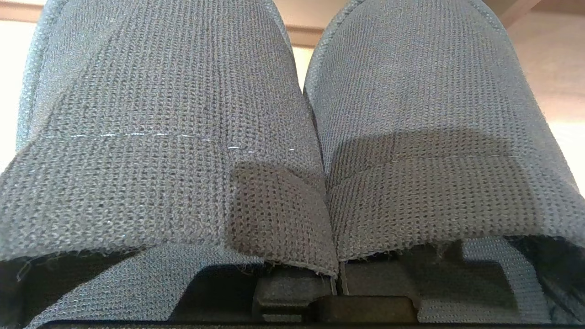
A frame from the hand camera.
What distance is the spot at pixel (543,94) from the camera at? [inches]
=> About 23 inches
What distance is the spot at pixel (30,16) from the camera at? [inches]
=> About 24 inches
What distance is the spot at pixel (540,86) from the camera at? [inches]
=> About 23 inches
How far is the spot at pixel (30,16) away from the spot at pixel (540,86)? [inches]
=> About 42 inches
